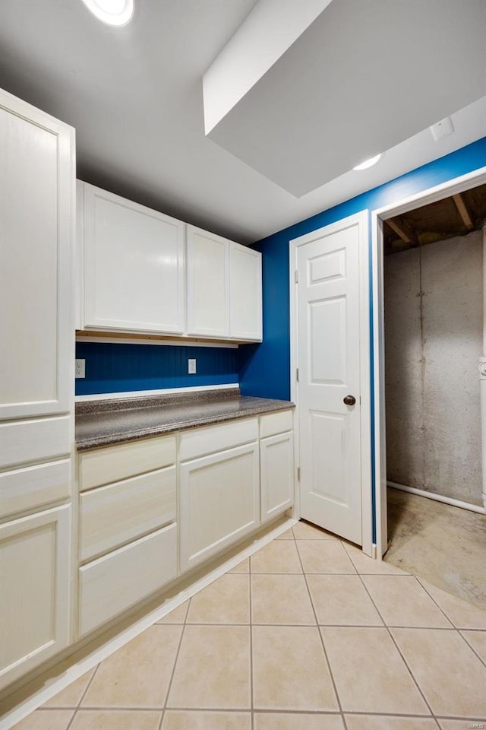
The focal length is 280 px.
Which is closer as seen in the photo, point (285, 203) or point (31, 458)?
point (31, 458)

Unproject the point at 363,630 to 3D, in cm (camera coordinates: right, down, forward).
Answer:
(55, 121, 129)

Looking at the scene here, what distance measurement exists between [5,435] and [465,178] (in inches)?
89.8

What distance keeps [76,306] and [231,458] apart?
1.20 meters

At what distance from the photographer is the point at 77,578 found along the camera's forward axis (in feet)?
3.72

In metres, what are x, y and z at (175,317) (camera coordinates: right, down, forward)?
(-0.44, -0.31, 1.85)

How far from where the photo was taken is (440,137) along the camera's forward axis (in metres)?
1.27

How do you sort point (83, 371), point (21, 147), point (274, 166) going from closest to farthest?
point (21, 147)
point (274, 166)
point (83, 371)

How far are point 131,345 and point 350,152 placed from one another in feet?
5.40

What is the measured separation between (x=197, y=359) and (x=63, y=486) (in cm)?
140

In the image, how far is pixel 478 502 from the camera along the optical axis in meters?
2.27

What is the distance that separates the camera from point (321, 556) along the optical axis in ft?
5.87

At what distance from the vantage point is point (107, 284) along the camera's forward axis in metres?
1.55

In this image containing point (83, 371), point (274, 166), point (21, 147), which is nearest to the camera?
point (21, 147)

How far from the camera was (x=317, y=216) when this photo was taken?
2.06 m

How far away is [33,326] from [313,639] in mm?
1740

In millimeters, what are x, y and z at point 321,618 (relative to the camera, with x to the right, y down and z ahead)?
(378, 1217, 1353)

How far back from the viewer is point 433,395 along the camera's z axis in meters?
2.51

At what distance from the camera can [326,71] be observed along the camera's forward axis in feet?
2.72

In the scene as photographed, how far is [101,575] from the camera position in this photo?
1194mm

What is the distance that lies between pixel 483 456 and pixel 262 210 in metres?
2.43

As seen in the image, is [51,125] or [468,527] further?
[468,527]

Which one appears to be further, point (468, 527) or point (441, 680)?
point (468, 527)
